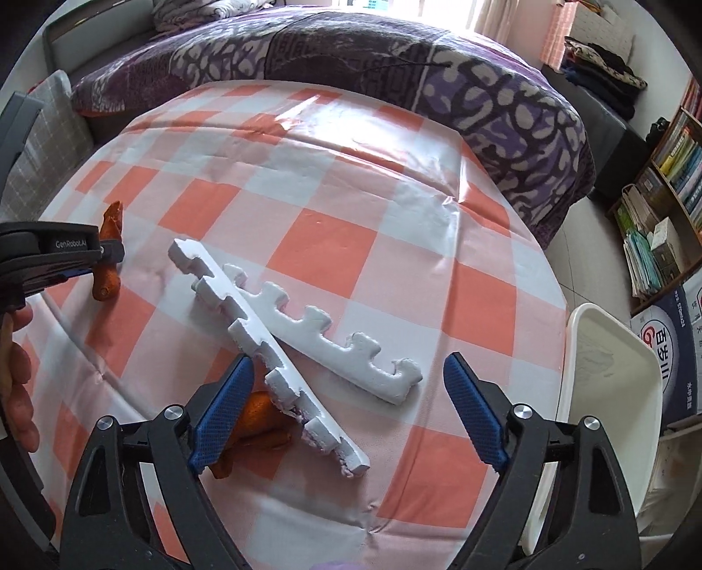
Estimate how far the purple patterned blanket at (395, 56) lies from the point at (342, 439) in the physical scene. -> 43.3 cm.
Estimate how far the point at (388, 310) lies from the point at (442, 112) in the physical scene. -> 31.4 cm.
Estimate how far the point at (326, 478) lies from the point at (126, 269) in the physical scene. -> 19.6 cm.
Estimate how far the point at (454, 369) lies from the point at (342, 372) in the physical scene. -> 5.4 cm.
What's the range from the camera to the point at (126, 269)? -> 15.2 cm.
14 cm — is the purple patterned blanket at (395, 56) closer than that to the camera? Write 1 for yes and 0 for no. -> 0
Work out which of the point at (454, 369) and the point at (442, 112) is closer to the camera. -> The point at (454, 369).
